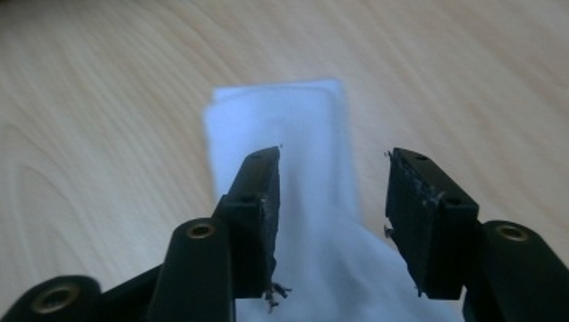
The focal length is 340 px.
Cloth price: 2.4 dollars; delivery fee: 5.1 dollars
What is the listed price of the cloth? 2.4 dollars
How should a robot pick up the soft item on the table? Pinch a fold gently and lift slowly
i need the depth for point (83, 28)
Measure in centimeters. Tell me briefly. Estimated at 21 cm.
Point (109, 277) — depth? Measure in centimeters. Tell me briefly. Point (109, 277) sits about 16 cm away.
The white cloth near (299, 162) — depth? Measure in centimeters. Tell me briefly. I'd say 18 cm.
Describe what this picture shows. A black two-fingered gripper is open above a pale, folded piece of fabric lying on a light wood-grain surface.
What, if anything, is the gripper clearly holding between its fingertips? Nothing clearly; its fingers are open
